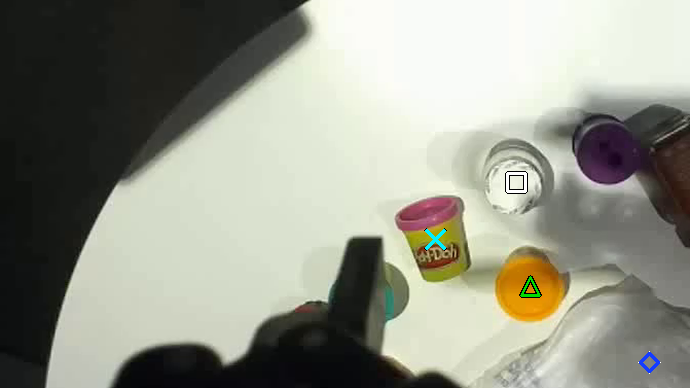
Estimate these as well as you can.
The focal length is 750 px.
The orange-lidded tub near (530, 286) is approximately five centimetres in width.
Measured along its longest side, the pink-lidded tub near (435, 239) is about seven centimetres.
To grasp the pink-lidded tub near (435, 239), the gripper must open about five centimetres.
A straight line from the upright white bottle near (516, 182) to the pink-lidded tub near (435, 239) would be eight centimetres long.
